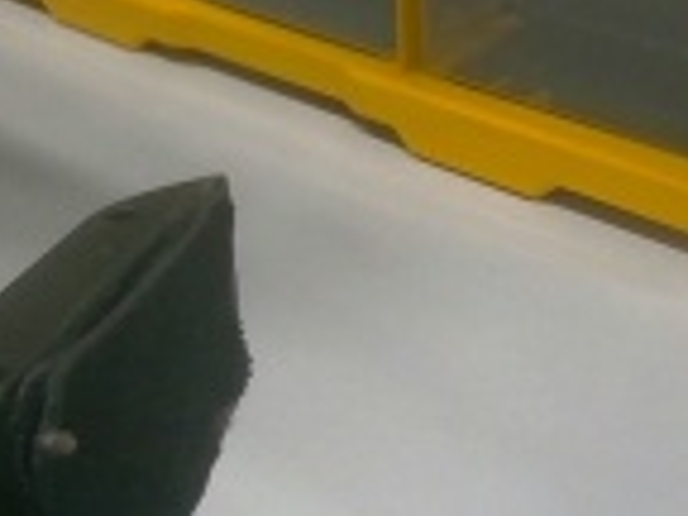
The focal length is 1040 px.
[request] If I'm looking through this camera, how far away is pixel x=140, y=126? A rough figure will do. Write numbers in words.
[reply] Three hundred eighty-one millimetres
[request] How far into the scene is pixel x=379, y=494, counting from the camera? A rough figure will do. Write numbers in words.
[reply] Two hundred thirty-four millimetres
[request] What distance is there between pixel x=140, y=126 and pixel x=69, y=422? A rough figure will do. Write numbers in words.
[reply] Three hundred fourteen millimetres
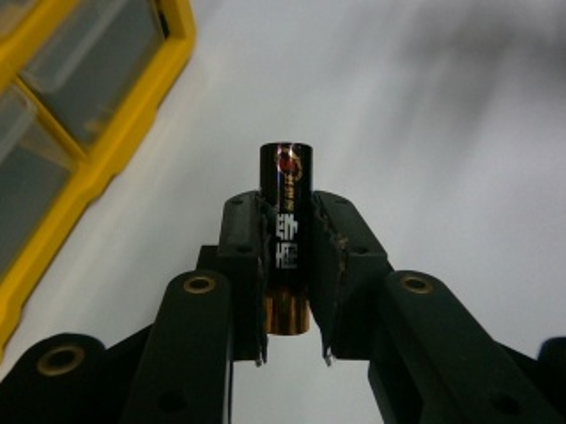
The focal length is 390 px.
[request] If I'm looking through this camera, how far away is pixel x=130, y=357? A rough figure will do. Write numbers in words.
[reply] Sixty millimetres
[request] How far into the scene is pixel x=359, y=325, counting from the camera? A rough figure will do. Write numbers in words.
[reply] Seventy-five millimetres
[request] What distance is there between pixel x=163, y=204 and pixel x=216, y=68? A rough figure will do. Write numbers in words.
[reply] One hundred twenty-four millimetres
